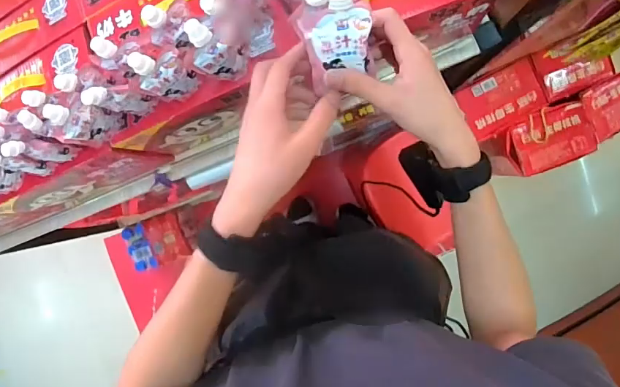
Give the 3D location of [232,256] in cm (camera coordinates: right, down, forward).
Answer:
(-6.7, 5.6, 38.8)

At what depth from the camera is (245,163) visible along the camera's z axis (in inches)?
15.02

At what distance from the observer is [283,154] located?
1.229 feet

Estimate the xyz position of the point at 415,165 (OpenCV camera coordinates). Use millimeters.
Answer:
(109, -27, 452)

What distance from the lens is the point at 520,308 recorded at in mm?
402

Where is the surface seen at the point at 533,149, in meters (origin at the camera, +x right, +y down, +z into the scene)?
(0.627, -0.103, 1.142)

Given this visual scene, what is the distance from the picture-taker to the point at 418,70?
38.0 cm

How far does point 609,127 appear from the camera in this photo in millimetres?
1099

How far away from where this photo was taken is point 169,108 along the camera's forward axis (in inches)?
20.46

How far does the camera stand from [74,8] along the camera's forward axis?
1.745 ft

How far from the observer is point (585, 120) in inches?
44.35

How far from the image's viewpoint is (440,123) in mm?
389
